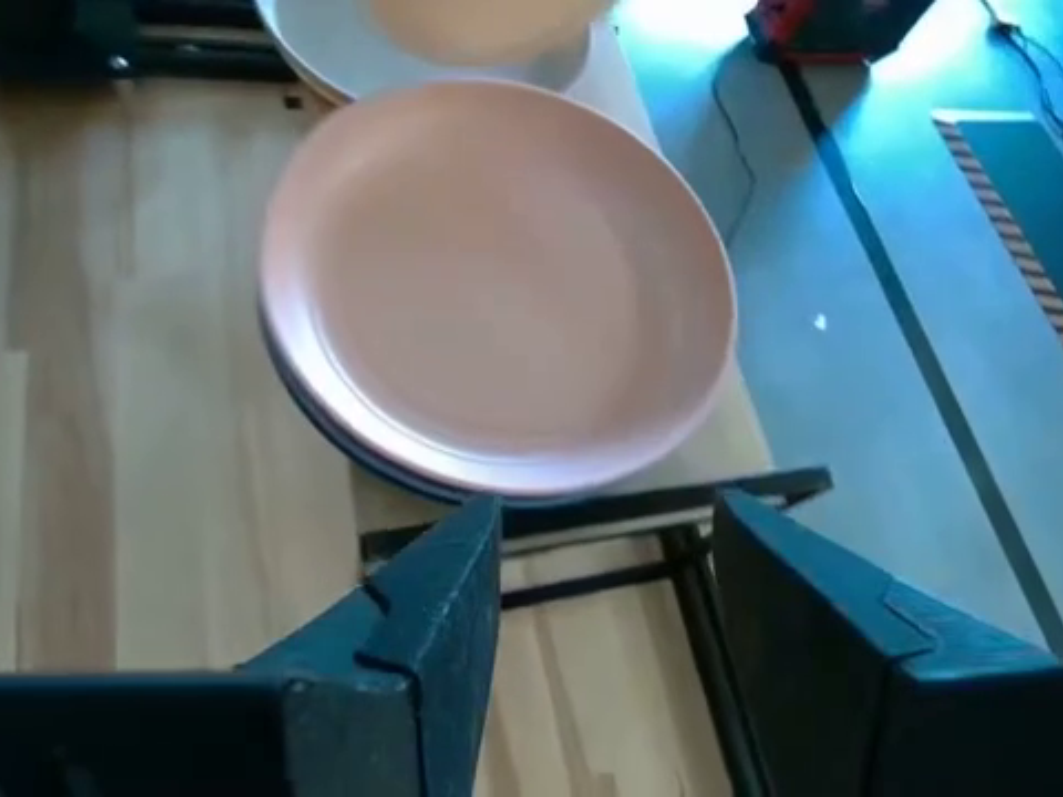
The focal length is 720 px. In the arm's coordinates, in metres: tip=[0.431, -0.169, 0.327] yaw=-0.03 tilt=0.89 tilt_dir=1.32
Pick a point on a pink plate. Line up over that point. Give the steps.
Pink plate: at (497, 275)
Going straight down, the gripper lands at: (399, 715)
Gap right in the picture ~ 0.009 m
Gap up in the picture ~ 0.167 m
Picture right, in the arm's axes = (cos(yaw), sin(yaw)) = (cos(-0.03), sin(-0.03)) = (1.000, -0.030)
Picture up, in the arm's axes = (-sin(yaw), cos(yaw)) = (0.030, 1.000)
Move = gap right * picture right + gap up * picture up = 0.009 * (1.000, -0.030) + 0.167 * (0.030, 1.000) = (0.014, 0.167) m
Target = tip + move = (0.431, -0.169) + (0.014, 0.167) = (0.445, -0.002) m
Length of the move = sqrt(0.014**2 + 0.167**2) = 0.168 m
Lined up already (within 0.02 m)? 0.168 >= 0.02, so no
